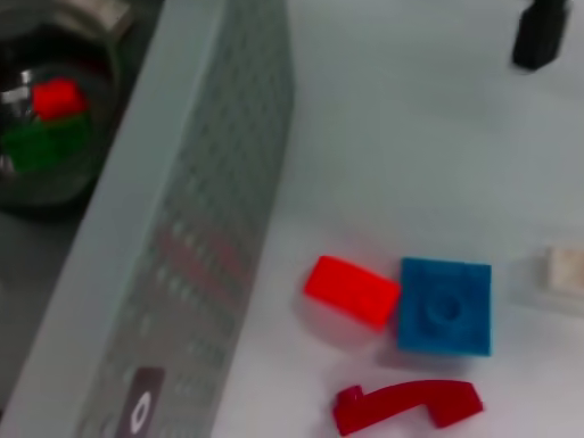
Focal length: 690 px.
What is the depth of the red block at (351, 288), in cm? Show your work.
Real span ≈ 3.2 cm
Edges: (314, 270), (393, 309)
Span in pixels = √((393 - 314)² + (309 - 270)²) = 88 px
Distance from the camera = focal length · real span / span in pixels = 690 · 3.2 / 88 = 25.1 cm
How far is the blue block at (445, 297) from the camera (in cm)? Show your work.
Real span ≈ 3.2 cm
Edges: (444, 353), (447, 262)
Span in pixels = √((447 - 444)² + (353 - 262)²) = 91 px
Distance from the camera = focal length · real span / span in pixels = 690 · 3.2 / 91 = 24.3 cm
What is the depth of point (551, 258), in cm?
25.8
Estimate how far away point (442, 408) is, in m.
0.234
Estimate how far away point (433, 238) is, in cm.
26.4
